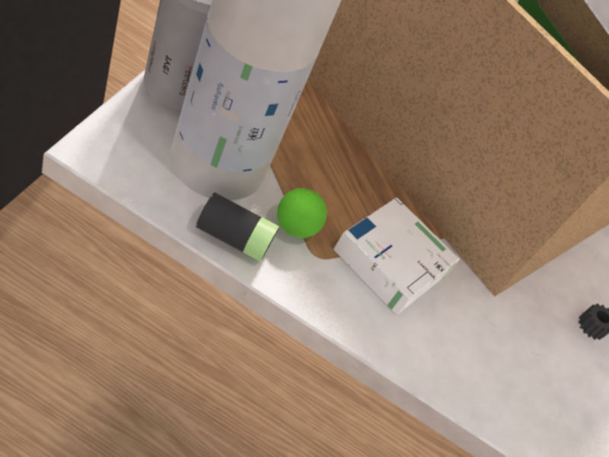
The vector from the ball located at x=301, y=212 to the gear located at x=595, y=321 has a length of 11.4 in.
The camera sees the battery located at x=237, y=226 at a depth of 25.6 in.
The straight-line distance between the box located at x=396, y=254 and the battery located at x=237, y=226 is 5.5 in.
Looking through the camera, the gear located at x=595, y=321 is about 28.7 in away.
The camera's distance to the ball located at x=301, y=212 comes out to 26.3 in.
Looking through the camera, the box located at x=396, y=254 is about 27.0 in away.
